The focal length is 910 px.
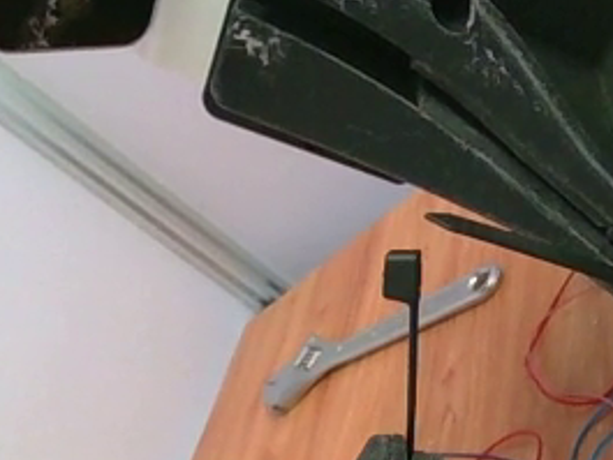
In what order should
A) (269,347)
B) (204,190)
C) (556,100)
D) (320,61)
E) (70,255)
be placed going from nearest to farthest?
(556,100)
(320,61)
(269,347)
(70,255)
(204,190)

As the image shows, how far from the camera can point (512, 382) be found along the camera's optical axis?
45.1 centimetres

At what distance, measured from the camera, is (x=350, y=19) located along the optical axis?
0.612 feet

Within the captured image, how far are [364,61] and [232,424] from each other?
0.612 m

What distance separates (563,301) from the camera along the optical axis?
1.516 ft

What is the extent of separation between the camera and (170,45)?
0.711 feet

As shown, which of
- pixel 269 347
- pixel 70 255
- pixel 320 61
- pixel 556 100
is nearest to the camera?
pixel 556 100

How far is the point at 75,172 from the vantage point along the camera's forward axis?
91.0 cm

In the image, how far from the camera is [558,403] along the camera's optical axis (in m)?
0.407

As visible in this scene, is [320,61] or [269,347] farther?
[269,347]

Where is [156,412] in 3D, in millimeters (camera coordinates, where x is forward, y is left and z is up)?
(814, 134, -165)

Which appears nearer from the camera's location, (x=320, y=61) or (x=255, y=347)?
(x=320, y=61)

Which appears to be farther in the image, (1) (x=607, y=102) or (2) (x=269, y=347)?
(2) (x=269, y=347)

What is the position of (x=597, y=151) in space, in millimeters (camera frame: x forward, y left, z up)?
(150, -49, 13)

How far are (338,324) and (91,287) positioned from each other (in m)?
0.264

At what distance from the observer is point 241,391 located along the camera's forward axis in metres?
0.786

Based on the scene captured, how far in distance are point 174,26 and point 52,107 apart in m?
0.721

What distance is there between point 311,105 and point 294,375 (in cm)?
50.4

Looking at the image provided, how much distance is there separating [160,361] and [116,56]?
0.904ft

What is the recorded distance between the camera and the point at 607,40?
0.603 feet

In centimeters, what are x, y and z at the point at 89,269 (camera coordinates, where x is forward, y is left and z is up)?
(85.9, 19.8, -3.9)

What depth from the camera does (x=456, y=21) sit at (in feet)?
0.548

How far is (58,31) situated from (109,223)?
72.0cm
